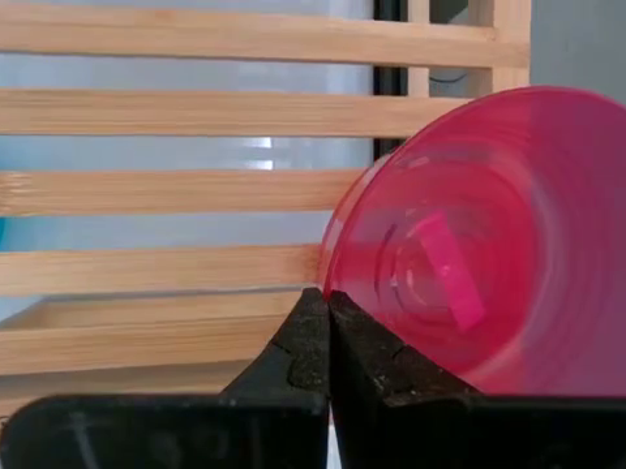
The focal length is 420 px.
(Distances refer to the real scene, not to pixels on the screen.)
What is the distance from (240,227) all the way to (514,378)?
21.7cm

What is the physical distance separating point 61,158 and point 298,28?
0.226 metres

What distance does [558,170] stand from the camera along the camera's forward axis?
15.0 centimetres

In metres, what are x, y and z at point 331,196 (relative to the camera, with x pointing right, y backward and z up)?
(0.007, -0.154, 0.014)

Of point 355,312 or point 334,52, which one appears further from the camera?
point 334,52

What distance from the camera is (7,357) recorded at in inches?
5.21

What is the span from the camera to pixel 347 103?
15.3 cm

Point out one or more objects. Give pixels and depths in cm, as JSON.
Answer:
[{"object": "small pink bowl", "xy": [489, 248], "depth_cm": 15.9}]

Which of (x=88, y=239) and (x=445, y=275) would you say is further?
(x=88, y=239)

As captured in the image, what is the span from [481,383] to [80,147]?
292 millimetres

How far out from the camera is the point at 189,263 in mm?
144

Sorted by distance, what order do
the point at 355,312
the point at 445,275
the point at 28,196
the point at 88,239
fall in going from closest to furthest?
the point at 355,312
the point at 28,196
the point at 445,275
the point at 88,239

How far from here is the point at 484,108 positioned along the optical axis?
13.7 cm

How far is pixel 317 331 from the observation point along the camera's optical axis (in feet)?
0.260

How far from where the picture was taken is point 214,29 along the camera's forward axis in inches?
5.58

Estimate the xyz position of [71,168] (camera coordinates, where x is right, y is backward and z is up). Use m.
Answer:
(-0.175, -0.291, 0.048)

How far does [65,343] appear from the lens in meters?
0.136

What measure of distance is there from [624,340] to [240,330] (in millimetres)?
132
